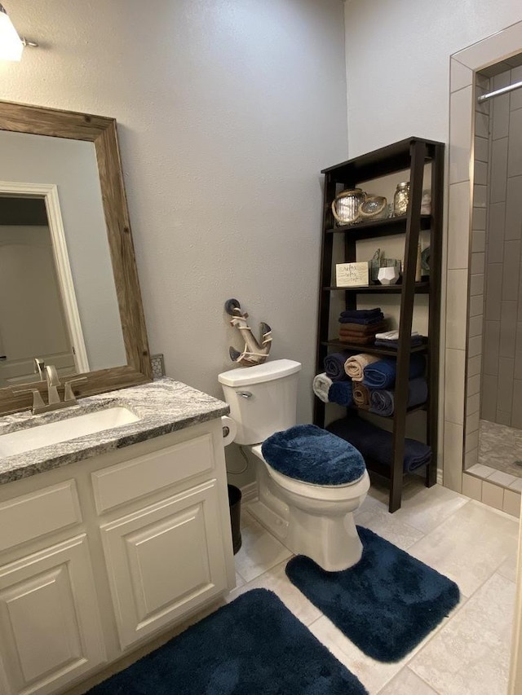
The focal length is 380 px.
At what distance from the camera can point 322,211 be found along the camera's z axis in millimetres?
2166

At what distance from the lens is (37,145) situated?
136 centimetres

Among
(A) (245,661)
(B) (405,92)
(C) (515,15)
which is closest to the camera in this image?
(A) (245,661)

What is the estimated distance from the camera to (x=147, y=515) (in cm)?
117

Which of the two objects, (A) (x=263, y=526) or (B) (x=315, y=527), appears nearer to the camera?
(B) (x=315, y=527)

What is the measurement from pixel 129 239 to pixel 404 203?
130cm

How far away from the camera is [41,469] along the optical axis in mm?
964

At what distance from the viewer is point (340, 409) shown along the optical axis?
244 centimetres

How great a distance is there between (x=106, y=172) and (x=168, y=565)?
1.46 meters

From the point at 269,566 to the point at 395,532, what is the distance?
0.62m

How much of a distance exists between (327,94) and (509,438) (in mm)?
2372

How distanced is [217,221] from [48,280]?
0.79 meters

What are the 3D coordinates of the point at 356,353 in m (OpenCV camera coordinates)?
(0.55, 0.03, 2.16)

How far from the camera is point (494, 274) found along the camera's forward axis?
8.14 feet

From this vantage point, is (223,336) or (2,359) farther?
(223,336)

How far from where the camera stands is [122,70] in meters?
1.50

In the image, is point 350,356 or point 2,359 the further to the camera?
point 350,356

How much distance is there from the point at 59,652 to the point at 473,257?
85.7 inches

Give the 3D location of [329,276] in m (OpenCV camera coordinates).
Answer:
(0.40, -0.42, 2.22)

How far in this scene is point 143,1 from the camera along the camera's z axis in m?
1.51

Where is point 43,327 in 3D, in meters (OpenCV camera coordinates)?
(-0.84, -0.08, 1.45)

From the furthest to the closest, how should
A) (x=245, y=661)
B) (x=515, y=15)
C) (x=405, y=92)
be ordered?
1. (x=405, y=92)
2. (x=515, y=15)
3. (x=245, y=661)

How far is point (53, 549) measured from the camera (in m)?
1.03
